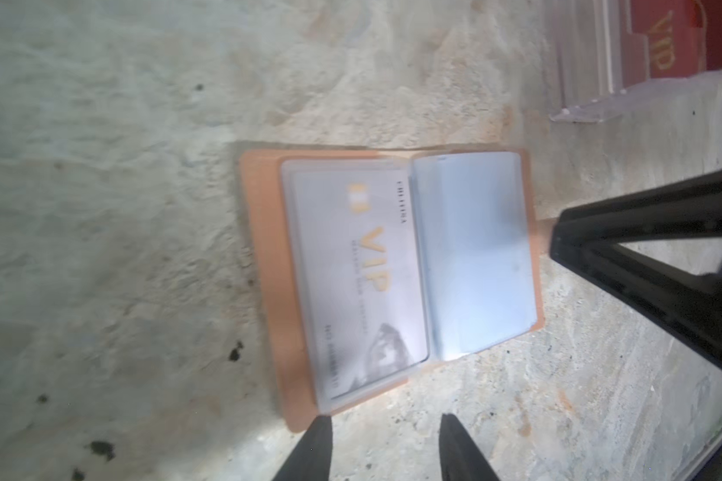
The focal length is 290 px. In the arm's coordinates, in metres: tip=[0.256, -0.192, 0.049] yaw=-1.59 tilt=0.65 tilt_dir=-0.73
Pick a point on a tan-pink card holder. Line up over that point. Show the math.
Tan-pink card holder: at (266, 256)
Spot straight below the gripper: (349, 389)
Offset right in the image ≈ -0.032 m
Offset up in the image ≈ 0.052 m
Image right, in the arm's axes = (cos(yaw), sin(yaw)) = (cos(-1.59), sin(-1.59)) = (-0.019, -1.000)
Image up, in the arm's axes = (-sin(yaw), cos(yaw)) = (1.000, -0.019)
Move = offset right × image right + offset up × image up = -0.032 × (-0.019, -1.000) + 0.052 × (1.000, -0.019) = (0.053, 0.031) m
Target = tip + move = (0.256, -0.192) + (0.053, 0.031) = (0.309, -0.161) m
Length of the move = √(0.053² + 0.031²) = 0.061 m
Lined up already (within 0.02 m)? 0.061 ≥ 0.02, so no
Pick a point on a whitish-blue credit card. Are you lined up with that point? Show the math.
Whitish-blue credit card: at (477, 252)
Spot straight below the gripper: (349, 389)
Offset right in the image ≈ 0.069 m
Offset up in the image ≈ 0.054 m
Image right, in the arm's axes = (cos(yaw), sin(yaw)) = (cos(-1.59), sin(-1.59)) = (-0.019, -1.000)
Image up, in the arm's axes = (-sin(yaw), cos(yaw)) = (1.000, -0.019)
Move = offset right × image right + offset up × image up = 0.069 × (-0.019, -1.000) + 0.054 × (1.000, -0.019) = (0.053, -0.070) m
Target = tip + move = (0.256, -0.192) + (0.053, -0.070) = (0.309, -0.262) m
Length of the move = √(0.053² + (-0.070)²) = 0.088 m
Lined up (within 0.02 m)? 0.088 ≥ 0.02, so no
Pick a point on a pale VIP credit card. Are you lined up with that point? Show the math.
Pale VIP credit card: at (357, 275)
Spot straight below the gripper: (349, 389)
Offset right in the image ≈ 0.003 m
Offset up in the image ≈ 0.045 m
Image right, in the arm's axes = (cos(yaw), sin(yaw)) = (cos(-1.59), sin(-1.59)) = (-0.019, -1.000)
Image up, in the arm's axes = (-sin(yaw), cos(yaw)) = (1.000, -0.019)
Move = offset right × image right + offset up × image up = 0.003 × (-0.019, -1.000) + 0.045 × (1.000, -0.019) = (0.045, -0.004) m
Target = tip + move = (0.256, -0.192) + (0.045, -0.004) = (0.301, -0.196) m
Length of the move = √(0.045² + (-0.004)²) = 0.045 m
Lined up (within 0.02 m)? 0.045 ≥ 0.02, so no
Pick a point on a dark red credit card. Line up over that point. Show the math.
Dark red credit card: at (686, 31)
Spot straight below the gripper: (349, 389)
Offset right in the image ≈ 0.186 m
Offset up in the image ≈ 0.174 m
Image right, in the arm's axes = (cos(yaw), sin(yaw)) = (cos(-1.59), sin(-1.59)) = (-0.019, -1.000)
Image up, in the arm's axes = (-sin(yaw), cos(yaw)) = (1.000, -0.019)
Move = offset right × image right + offset up × image up = 0.186 × (-0.019, -1.000) + 0.174 × (1.000, -0.019) = (0.170, -0.189) m
Target = tip + move = (0.256, -0.192) + (0.170, -0.189) = (0.426, -0.381) m
Length of the move = √(0.170² + (-0.189)²) = 0.254 m
Lined up already (within 0.02 m)? 0.254 ≥ 0.02, so no
